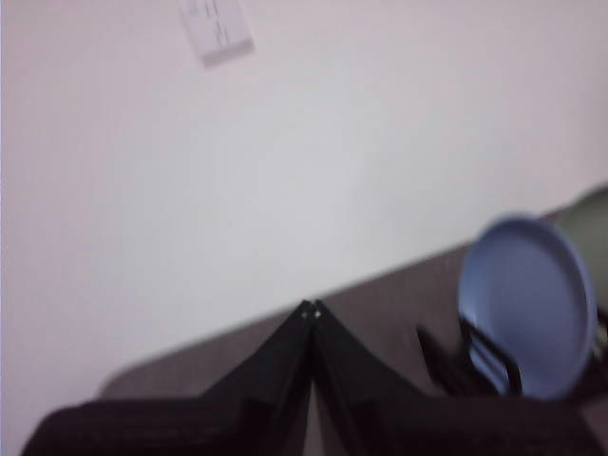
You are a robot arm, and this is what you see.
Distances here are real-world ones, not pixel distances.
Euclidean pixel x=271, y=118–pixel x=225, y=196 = 16.1 centimeters
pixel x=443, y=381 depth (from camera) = 50.0 centimeters
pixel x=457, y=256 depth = 81.3 centimeters
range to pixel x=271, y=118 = 75.8 centimeters
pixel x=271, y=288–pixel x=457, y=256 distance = 35.7 centimeters
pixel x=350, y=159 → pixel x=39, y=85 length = 53.3 centimeters
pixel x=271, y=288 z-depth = 82.3 centimeters
